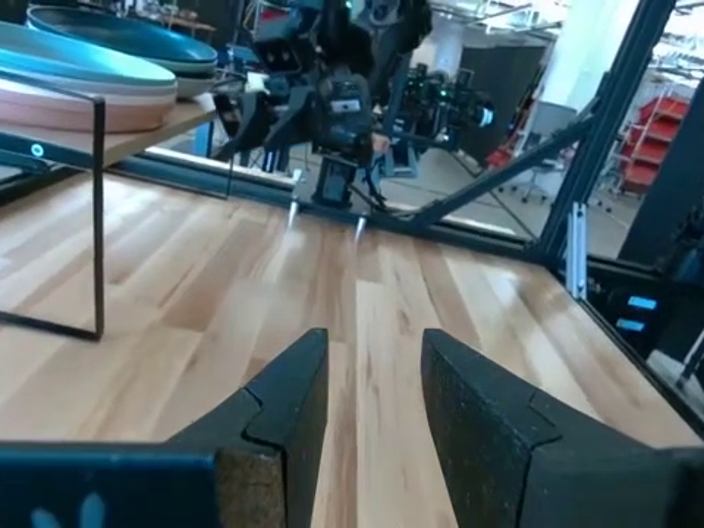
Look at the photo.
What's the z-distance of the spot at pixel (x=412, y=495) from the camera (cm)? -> 29.5 cm
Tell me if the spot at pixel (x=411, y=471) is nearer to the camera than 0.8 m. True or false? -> true
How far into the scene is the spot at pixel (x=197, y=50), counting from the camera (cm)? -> 58.5 cm
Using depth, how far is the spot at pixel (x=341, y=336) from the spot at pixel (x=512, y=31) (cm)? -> 430.5 cm
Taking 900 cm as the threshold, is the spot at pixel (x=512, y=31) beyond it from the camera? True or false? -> false
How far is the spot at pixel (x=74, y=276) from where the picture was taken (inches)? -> 16.9 in
